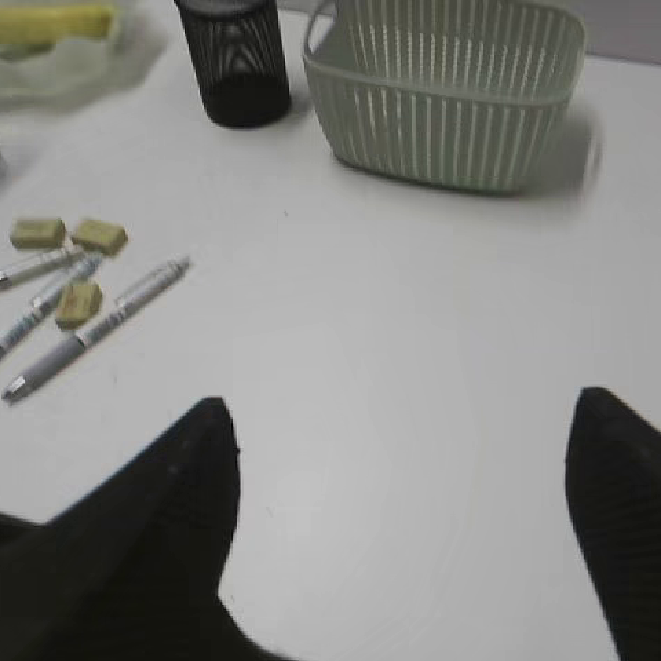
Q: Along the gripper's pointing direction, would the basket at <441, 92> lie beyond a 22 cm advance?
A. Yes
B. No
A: A
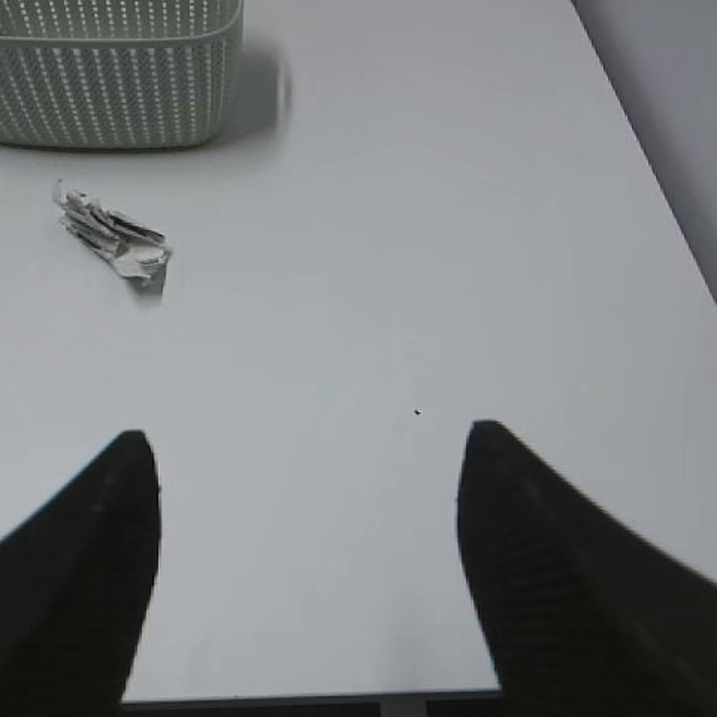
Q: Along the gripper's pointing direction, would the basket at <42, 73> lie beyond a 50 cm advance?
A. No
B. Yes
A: A
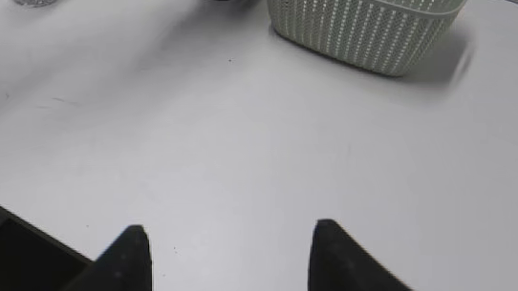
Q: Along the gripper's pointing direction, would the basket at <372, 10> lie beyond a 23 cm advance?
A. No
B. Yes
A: B
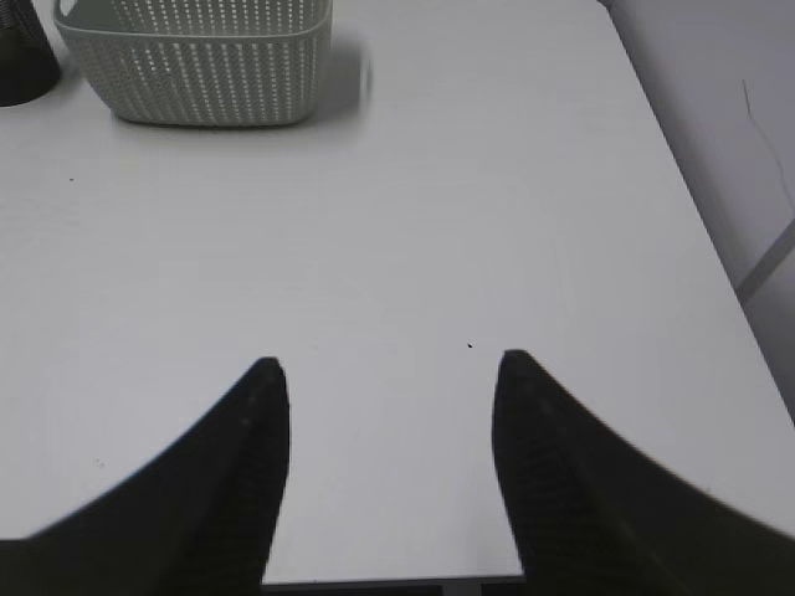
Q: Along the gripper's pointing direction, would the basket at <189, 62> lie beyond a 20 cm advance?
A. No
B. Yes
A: B
